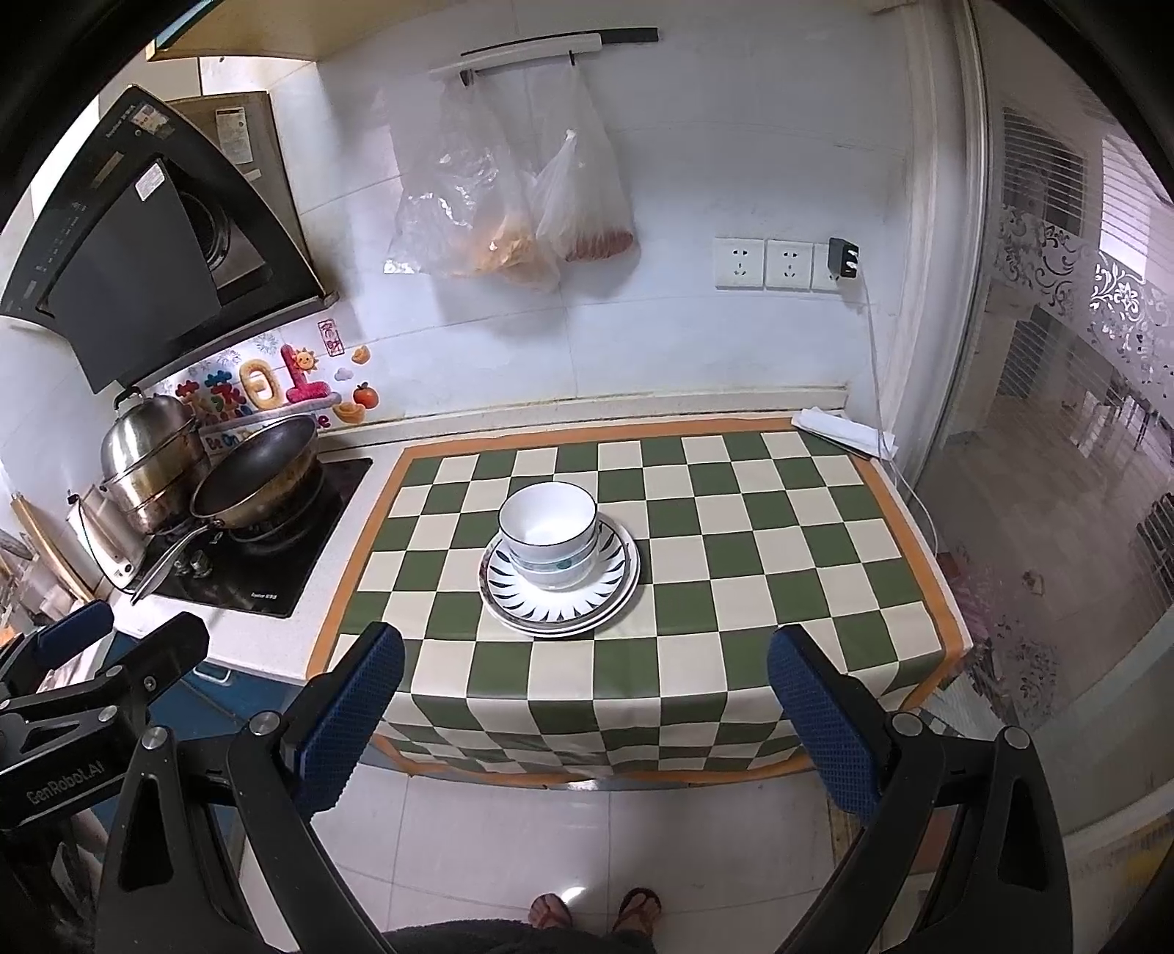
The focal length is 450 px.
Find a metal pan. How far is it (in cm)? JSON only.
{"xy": [226, 494], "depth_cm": 69.0}
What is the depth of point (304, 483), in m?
0.692
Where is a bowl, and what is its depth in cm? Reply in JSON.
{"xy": [548, 521], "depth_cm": 53.4}
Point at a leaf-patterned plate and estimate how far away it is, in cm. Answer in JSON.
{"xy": [532, 610], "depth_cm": 52.8}
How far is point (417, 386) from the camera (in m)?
0.840
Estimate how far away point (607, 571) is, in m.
0.558
